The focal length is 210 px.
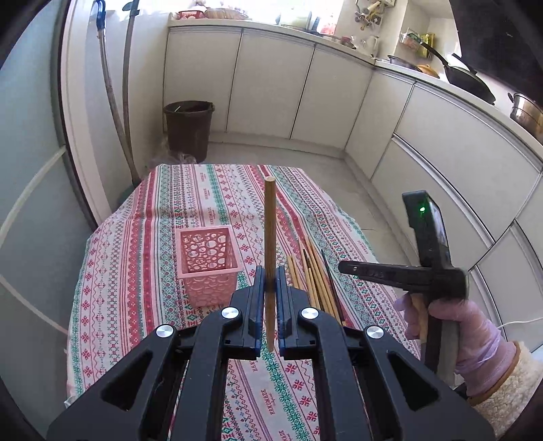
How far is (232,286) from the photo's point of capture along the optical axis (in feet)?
0.854

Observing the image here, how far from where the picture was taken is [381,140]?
95.9 centimetres

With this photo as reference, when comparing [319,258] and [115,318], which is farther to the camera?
[319,258]

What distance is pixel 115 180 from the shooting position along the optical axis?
57.0cm

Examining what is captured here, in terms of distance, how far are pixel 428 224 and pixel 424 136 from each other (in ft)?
2.679

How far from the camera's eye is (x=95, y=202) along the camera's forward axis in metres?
0.348

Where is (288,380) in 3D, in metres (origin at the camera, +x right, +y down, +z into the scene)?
(0.025, 0.222, 0.232)

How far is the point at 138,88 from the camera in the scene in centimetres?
60.6

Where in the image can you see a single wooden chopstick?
(270, 237)

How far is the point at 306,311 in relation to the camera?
7.7 centimetres

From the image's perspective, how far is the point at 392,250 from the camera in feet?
2.794

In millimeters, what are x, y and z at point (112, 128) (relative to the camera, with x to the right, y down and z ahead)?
(-525, -309, 493)

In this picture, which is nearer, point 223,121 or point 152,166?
point 152,166

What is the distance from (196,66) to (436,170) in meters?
1.249

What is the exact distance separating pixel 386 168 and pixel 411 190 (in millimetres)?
214

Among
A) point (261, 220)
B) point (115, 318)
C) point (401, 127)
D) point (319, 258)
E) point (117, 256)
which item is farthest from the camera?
point (401, 127)

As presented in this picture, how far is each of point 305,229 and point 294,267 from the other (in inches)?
4.19

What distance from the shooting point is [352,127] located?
1213mm
